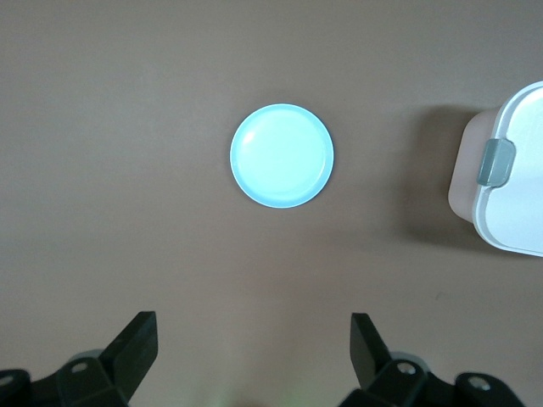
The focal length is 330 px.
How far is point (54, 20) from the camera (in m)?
0.58
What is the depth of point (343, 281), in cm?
64.8
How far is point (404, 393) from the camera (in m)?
0.09
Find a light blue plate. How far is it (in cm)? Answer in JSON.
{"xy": [282, 155], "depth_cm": 60.0}
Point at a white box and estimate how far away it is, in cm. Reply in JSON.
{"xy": [517, 170], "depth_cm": 44.9}
